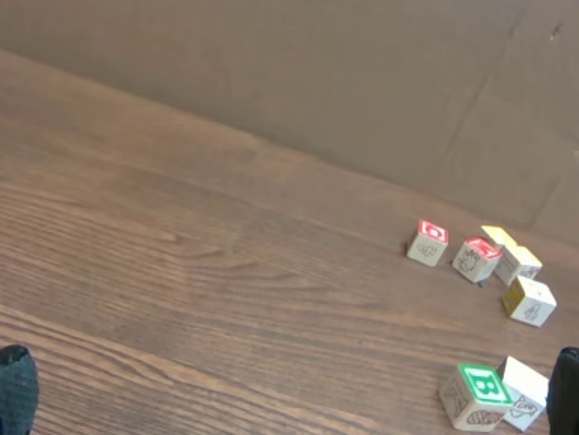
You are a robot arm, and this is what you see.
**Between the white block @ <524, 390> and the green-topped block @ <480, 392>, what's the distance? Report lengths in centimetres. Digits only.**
3.8

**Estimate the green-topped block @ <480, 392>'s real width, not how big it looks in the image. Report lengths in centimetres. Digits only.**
4.0

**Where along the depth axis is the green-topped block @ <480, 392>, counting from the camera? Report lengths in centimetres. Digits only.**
31.1

